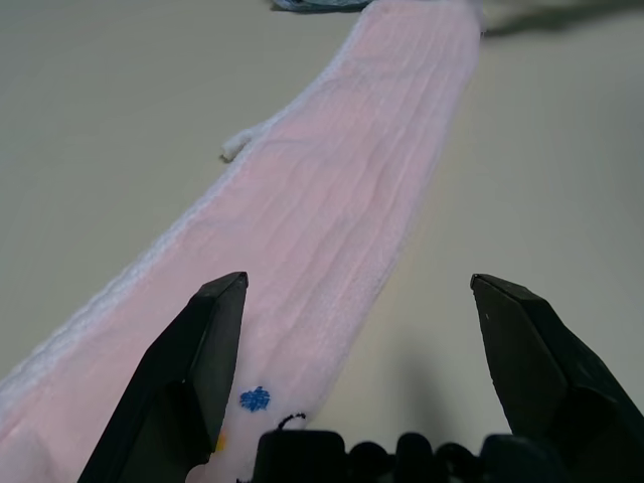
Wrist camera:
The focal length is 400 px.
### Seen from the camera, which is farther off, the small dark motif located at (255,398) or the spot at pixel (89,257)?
spot at pixel (89,257)

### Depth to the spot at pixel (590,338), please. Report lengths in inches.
6.7

